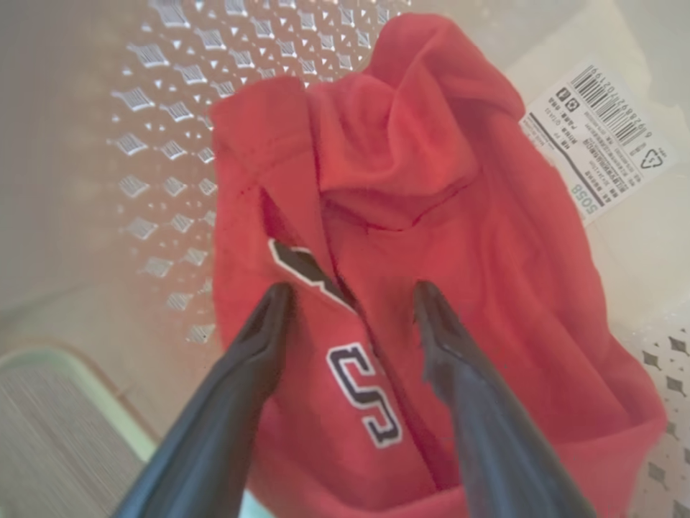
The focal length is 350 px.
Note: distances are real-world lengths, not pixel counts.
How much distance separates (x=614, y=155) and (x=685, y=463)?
4.97 inches

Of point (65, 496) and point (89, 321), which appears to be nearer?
point (89, 321)

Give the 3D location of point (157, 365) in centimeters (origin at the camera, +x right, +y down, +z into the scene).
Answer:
(-14.6, 8.3, 28.2)

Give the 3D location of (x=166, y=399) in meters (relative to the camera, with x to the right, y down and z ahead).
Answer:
(-0.142, 0.112, 0.288)

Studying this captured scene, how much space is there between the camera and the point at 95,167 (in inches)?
10.49

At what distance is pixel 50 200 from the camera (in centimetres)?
28.8

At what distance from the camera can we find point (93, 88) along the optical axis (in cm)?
25.4

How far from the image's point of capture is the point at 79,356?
31.3 cm

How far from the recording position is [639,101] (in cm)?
14.4

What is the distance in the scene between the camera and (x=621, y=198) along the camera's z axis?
154mm

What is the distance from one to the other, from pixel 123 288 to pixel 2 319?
0.549 ft

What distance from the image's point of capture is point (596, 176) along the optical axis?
0.512 ft

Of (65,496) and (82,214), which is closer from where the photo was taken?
(82,214)

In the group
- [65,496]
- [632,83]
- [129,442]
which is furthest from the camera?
[65,496]

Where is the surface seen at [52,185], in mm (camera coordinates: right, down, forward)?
(-233, -59, 284)

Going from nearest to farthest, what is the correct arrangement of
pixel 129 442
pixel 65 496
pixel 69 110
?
pixel 69 110 → pixel 129 442 → pixel 65 496

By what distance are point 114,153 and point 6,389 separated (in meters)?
0.291

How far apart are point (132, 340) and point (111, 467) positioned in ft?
0.466

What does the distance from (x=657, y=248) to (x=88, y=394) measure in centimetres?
42.5

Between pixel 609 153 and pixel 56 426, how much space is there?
491 millimetres

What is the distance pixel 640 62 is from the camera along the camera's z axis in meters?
0.141

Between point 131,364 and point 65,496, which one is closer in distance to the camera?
point 131,364

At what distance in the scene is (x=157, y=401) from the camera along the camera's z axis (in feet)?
0.956
